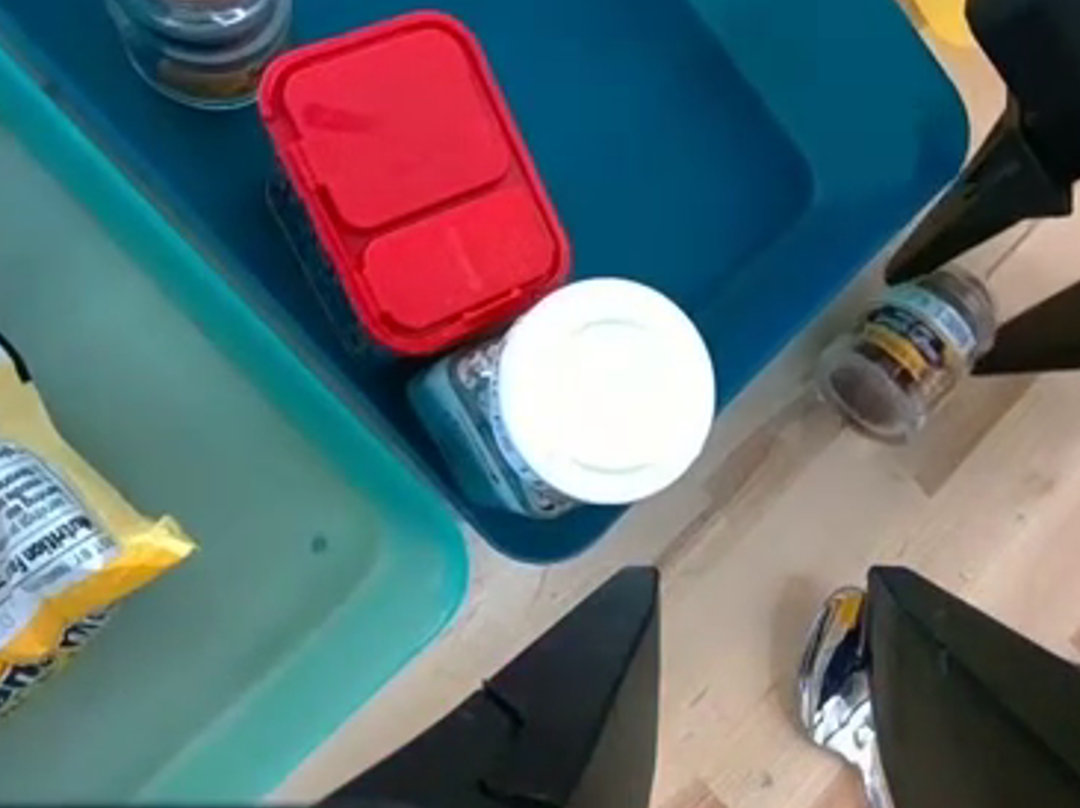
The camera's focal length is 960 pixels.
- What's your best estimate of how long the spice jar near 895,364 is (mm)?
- 63 millimetres
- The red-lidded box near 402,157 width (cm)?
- 4.6 centimetres
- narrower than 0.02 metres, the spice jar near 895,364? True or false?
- False
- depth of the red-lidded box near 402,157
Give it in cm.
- 19.3 centimetres
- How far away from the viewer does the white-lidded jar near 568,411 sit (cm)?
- 18.0 centimetres
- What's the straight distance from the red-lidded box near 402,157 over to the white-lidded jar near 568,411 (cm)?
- 6.4 centimetres
